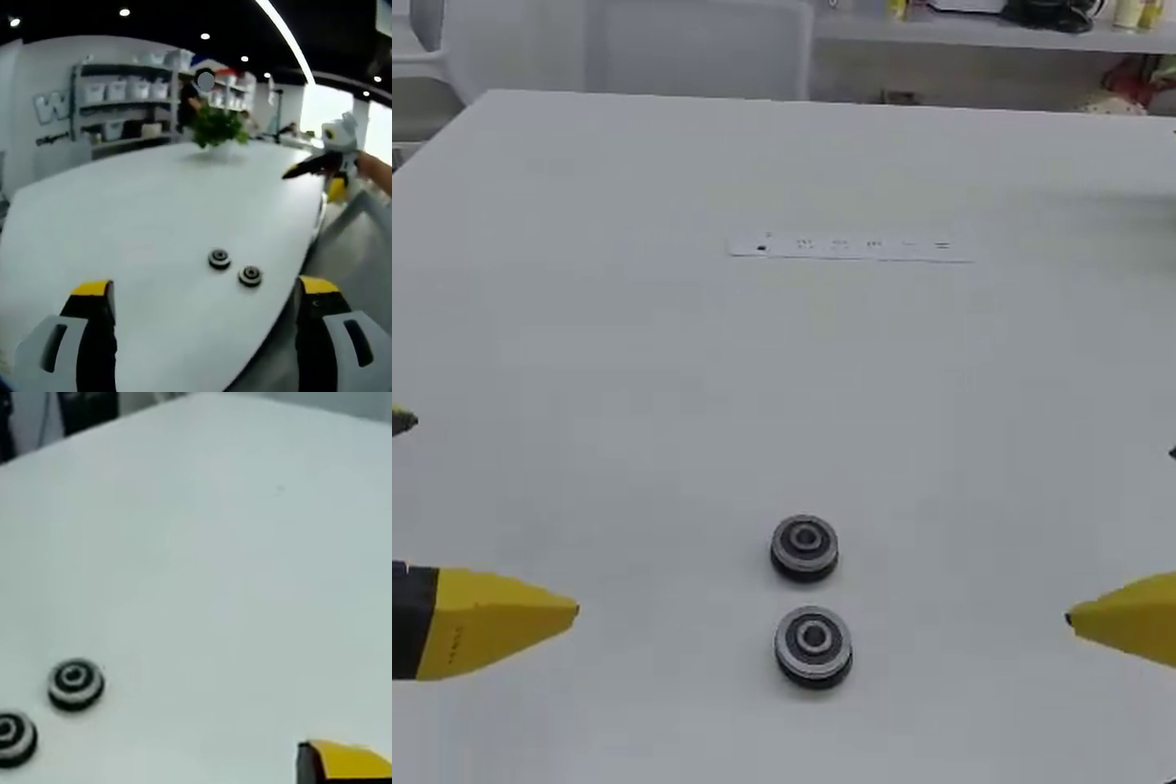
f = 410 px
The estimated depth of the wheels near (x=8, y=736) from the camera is 24.8 cm.
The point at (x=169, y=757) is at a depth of 27.3 cm.
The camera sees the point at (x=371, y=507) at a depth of 58.0 cm.
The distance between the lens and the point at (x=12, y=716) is 26.2 cm.
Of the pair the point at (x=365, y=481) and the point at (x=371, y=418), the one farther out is the point at (x=371, y=418).
